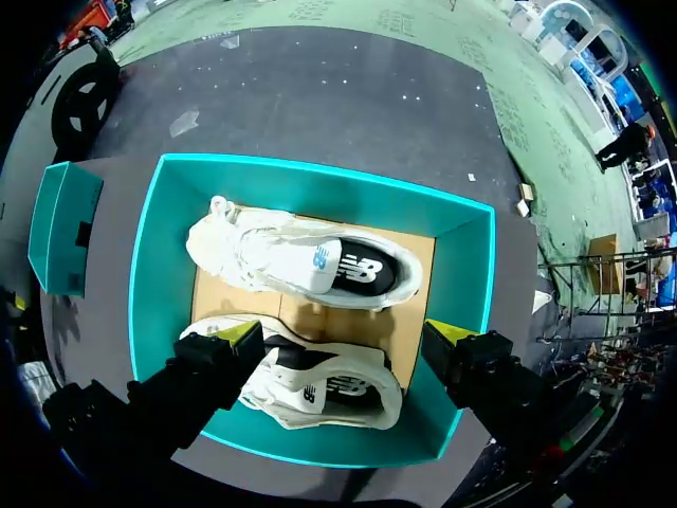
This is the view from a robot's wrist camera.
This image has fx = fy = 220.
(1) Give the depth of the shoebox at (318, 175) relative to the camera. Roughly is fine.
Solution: 192 millimetres
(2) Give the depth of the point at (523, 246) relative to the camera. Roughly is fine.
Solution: 351 millimetres
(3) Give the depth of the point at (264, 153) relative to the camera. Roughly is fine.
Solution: 1124 millimetres
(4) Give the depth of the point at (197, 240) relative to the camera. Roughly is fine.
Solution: 254 millimetres
